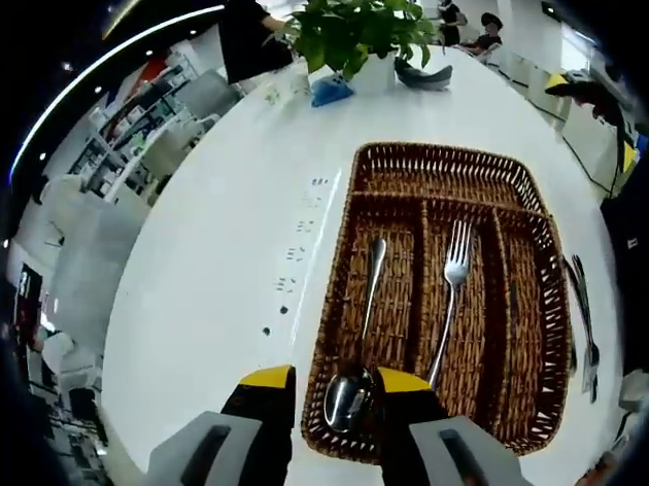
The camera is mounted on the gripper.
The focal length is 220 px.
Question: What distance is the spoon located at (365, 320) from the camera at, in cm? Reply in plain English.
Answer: The camera is separated from the spoon located at (365, 320) by 21.2cm.

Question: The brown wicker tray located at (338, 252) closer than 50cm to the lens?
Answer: Yes.

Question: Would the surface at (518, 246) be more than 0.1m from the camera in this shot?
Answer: Yes.

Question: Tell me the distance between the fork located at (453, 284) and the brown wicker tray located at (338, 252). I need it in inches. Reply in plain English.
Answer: Between the fork located at (453, 284) and the brown wicker tray located at (338, 252), the distance is 5.2in.

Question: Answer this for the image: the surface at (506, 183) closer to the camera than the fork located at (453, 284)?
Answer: No.

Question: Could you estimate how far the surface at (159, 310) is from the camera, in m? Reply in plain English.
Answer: The distance from the camera to the surface at (159, 310) is 0.336m.

